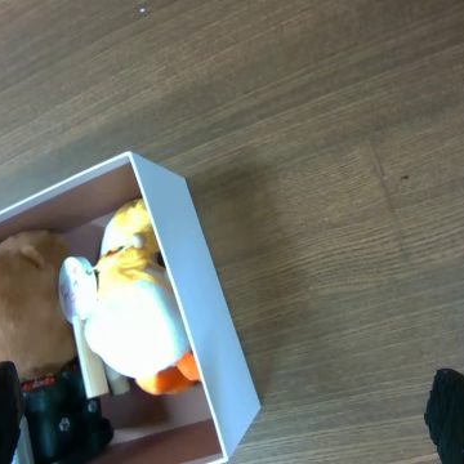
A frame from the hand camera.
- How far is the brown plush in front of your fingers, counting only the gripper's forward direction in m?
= 0.158
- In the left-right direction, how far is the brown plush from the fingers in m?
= left: 0.147
